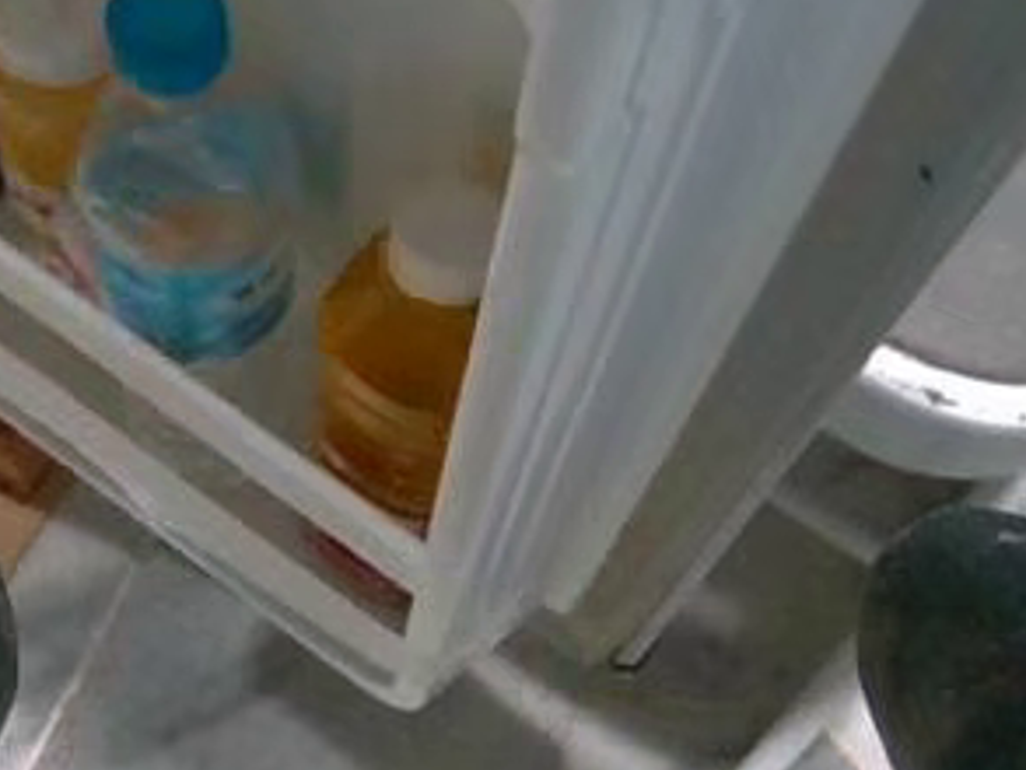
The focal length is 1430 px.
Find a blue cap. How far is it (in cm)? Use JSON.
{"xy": [162, 15], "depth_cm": 37.2}
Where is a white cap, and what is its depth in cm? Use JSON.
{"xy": [442, 225], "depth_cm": 37.6}
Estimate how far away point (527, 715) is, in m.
0.812
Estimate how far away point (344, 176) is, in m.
0.415
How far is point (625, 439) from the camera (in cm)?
40.8
